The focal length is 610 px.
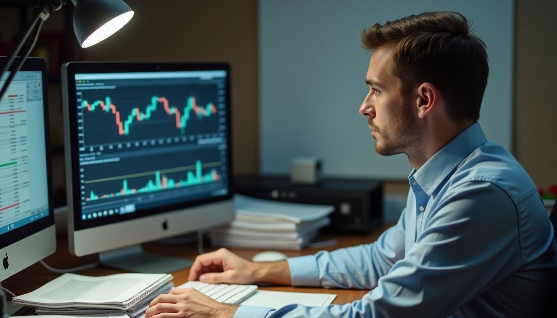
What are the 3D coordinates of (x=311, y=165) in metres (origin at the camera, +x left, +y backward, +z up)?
(-0.12, -2.17, -0.02)

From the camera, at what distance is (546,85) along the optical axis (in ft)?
6.87

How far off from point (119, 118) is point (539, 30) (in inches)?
56.8

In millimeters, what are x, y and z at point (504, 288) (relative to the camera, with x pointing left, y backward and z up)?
(-434, -1158, -248)

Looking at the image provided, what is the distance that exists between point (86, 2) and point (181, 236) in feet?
3.25

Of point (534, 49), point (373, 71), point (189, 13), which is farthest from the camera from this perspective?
point (189, 13)

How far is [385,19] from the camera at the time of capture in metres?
2.26

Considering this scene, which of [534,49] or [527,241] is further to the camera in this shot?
[534,49]

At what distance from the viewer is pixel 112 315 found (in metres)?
1.26

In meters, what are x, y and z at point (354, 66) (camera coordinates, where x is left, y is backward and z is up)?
(-0.29, -2.32, 0.35)

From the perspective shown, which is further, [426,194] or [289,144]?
[289,144]

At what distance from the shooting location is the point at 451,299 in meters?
1.09

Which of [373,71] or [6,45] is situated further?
[6,45]

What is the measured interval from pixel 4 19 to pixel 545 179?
2.54 m

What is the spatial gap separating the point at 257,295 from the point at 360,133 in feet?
3.42

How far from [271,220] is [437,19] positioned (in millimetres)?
863

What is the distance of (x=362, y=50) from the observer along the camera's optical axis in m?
2.30

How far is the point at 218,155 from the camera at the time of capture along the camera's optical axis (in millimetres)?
1873

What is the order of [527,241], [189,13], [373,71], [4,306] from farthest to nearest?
1. [189,13]
2. [373,71]
3. [527,241]
4. [4,306]

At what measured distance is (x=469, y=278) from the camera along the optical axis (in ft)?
3.57

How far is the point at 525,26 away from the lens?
6.88ft

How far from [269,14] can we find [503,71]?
0.92 metres

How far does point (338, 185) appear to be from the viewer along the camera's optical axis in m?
2.14
